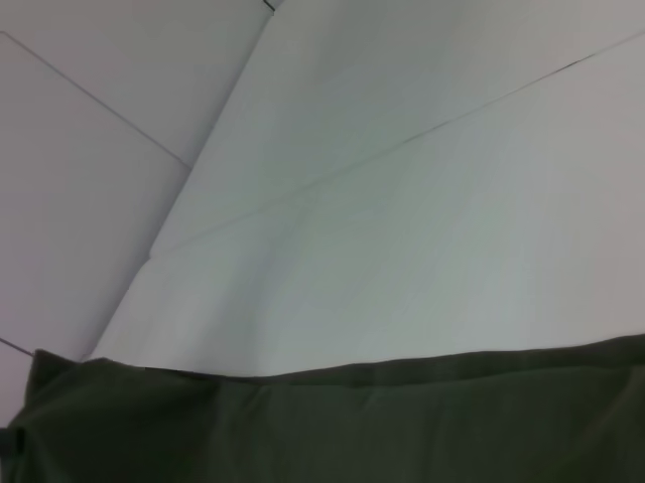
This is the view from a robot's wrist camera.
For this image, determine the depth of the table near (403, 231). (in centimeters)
46.0
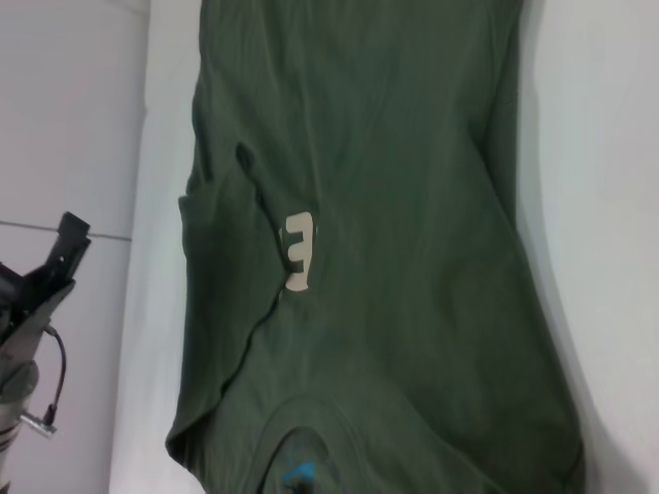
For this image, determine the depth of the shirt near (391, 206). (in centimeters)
33.6
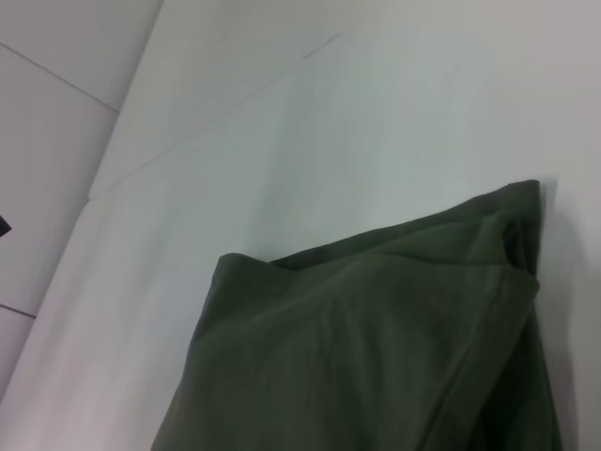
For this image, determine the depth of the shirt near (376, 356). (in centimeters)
24.9
